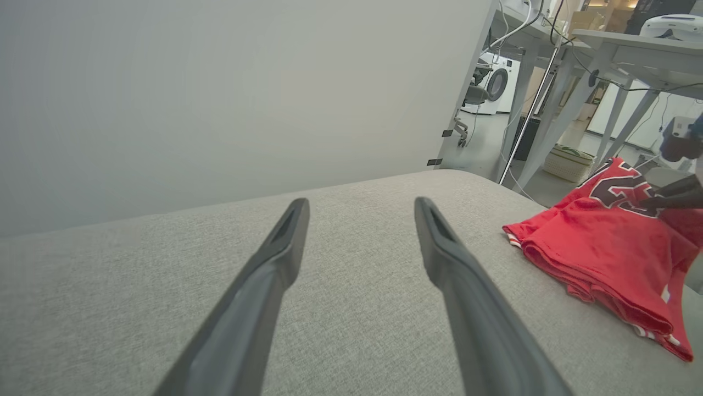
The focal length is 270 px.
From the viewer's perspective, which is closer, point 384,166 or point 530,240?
point 530,240

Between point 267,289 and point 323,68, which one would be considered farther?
point 323,68

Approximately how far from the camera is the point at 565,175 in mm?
1890

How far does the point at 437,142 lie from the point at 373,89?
0.988 ft

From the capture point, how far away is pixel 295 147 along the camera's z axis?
574 mm

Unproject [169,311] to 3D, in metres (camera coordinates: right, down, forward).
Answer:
(-0.128, 0.087, 0.183)

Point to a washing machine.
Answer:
(496, 82)

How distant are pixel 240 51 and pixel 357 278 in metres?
0.410

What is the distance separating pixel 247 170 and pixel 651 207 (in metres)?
0.624

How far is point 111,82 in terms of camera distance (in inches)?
14.78

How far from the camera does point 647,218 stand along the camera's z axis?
0.964 feet

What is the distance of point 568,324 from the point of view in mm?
239

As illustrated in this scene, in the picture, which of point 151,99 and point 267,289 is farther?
point 151,99

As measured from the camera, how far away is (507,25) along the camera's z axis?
880 millimetres

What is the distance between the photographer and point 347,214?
1.117ft

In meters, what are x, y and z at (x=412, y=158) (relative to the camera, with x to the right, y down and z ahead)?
(0.177, -0.087, 0.775)

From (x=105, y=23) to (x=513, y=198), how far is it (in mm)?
698

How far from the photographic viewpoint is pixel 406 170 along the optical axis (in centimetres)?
78.8
